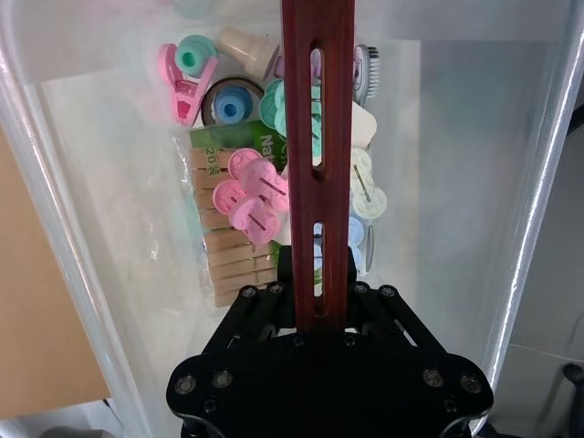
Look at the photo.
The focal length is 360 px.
**From where this photo was taken, how far away is point (432, 170)? Tell me briefly.**
About 30.8 cm.

**Point (274, 424) to point (432, 170), how far? Tell me briefly.**
Roughly 26.5 cm.

**What's the distance between point (28, 357) and point (535, 284)? Answer in a sentence.**
It's about 127.4 cm.

**Verify: point (274, 424) has smaller depth from the camera than point (422, 214). (yes/no)**
yes

**Need depth of point (28, 357) from the camera. Tell me briefly.**
Roughly 41.0 cm from the viewpoint.

